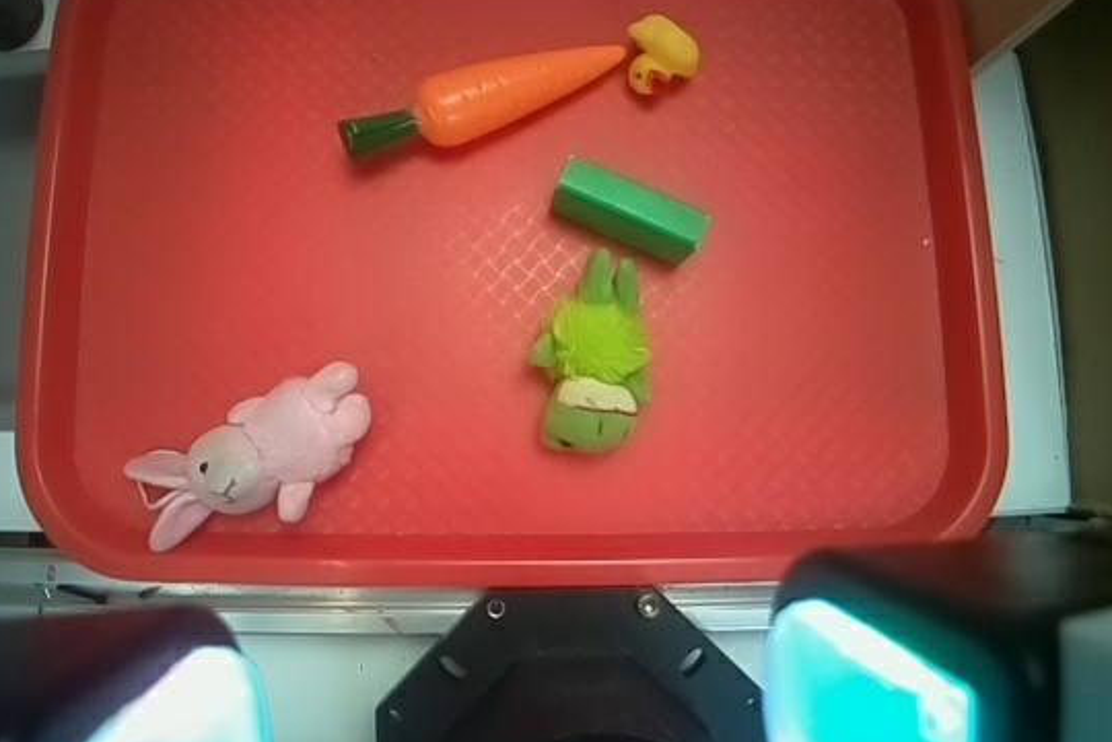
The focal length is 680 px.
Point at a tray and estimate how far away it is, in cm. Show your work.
Position in the image: (81, 491)
Edge pixels: (29, 241), (987, 241)
Span in the image = 987 - 29 = 958 px
Physical span ≈ 40.8 cm
Distance = focal length × physical span / span in the image = 680 × 40.8 / 958 = 29.0 cm
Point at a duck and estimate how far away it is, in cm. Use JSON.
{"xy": [664, 50], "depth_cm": 28.4}
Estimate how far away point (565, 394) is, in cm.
25.4
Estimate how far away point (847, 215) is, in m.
0.300
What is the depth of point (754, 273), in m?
0.296
